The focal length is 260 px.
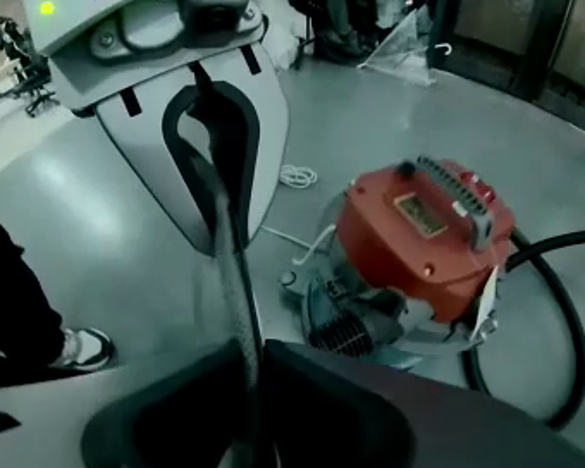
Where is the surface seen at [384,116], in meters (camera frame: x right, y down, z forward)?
(0.533, -0.652, 1.368)

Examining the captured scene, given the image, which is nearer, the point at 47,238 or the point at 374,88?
the point at 47,238

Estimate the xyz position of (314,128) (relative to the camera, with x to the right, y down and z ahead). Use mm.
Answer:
(118, -536, 1267)

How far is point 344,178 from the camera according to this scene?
104.9cm

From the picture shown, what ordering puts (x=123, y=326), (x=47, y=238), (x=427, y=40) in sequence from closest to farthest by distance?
(x=123, y=326) → (x=47, y=238) → (x=427, y=40)

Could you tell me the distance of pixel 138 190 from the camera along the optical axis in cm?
98.7

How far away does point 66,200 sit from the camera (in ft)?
3.108

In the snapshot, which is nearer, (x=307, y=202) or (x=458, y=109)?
(x=307, y=202)

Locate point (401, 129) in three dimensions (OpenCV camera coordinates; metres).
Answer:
(0.589, -0.538, 1.289)

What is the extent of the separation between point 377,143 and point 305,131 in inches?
14.08

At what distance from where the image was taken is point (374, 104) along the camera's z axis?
145.0cm

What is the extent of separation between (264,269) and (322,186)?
418 millimetres

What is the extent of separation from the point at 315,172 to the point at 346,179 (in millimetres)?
128

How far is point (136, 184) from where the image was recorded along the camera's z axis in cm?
100.8

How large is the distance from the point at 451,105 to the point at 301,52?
1.196 meters

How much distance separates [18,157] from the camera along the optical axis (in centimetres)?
117.9

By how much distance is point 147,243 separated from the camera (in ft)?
2.720

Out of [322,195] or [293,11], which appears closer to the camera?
[322,195]

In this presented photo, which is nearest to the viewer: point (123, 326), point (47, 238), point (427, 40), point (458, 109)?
point (123, 326)

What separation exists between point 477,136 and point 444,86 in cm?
68.0

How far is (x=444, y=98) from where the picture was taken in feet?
5.110

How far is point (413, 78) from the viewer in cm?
169.2

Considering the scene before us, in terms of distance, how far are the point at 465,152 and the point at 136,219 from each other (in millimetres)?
1562
